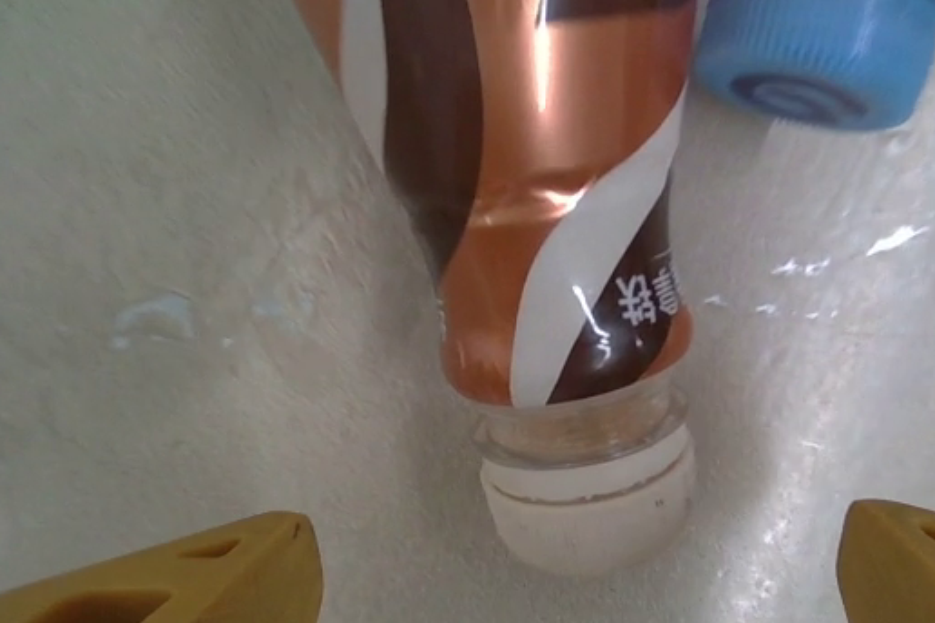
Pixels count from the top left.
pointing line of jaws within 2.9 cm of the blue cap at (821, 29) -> Nope.
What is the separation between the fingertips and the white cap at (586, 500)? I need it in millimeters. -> Approximately 5 mm.
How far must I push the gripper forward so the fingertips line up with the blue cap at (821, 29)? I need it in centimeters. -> Approximately 2.5 cm.
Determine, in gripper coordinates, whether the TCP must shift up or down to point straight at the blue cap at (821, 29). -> Up.
